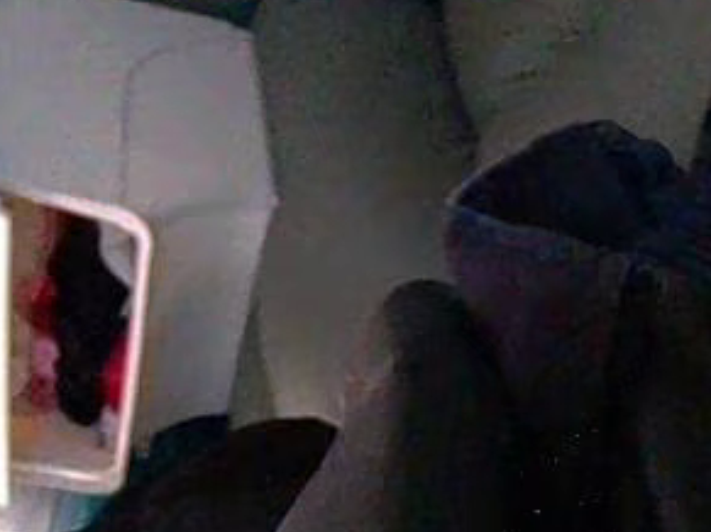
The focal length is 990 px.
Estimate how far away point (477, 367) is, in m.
0.08
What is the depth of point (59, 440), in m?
0.90
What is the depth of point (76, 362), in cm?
88.0
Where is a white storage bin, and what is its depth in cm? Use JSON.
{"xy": [101, 106], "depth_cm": 82.1}
